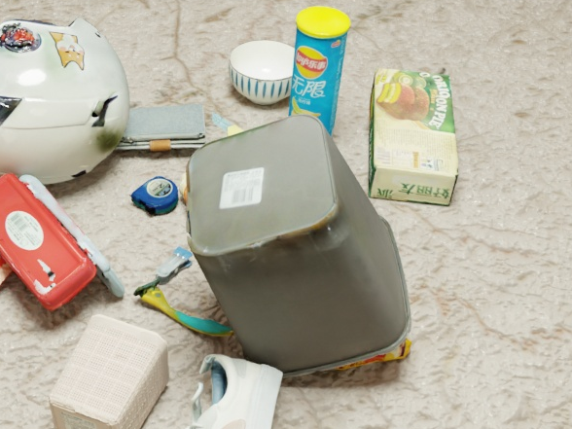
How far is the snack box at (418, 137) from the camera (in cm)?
127.9
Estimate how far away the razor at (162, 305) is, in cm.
104.2
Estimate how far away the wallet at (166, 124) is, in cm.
129.1
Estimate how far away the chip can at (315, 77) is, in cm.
123.2
